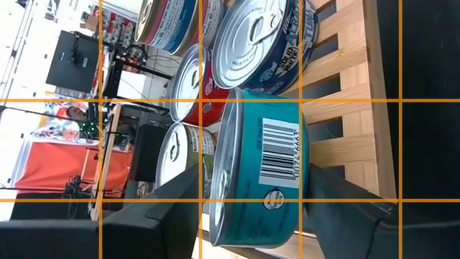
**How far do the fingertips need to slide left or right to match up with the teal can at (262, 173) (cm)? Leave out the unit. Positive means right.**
0.2

